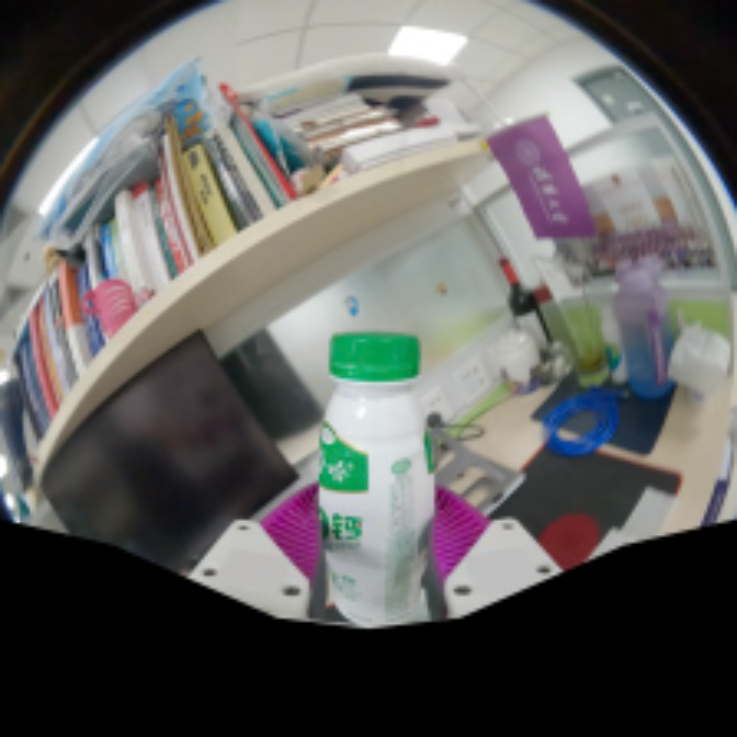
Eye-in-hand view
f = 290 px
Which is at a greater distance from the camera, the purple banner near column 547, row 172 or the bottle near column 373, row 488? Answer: The purple banner.
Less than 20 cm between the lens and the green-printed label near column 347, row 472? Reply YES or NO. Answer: YES.
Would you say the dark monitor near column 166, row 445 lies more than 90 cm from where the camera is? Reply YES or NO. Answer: NO.
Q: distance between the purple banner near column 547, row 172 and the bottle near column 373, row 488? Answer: 46.0 cm.
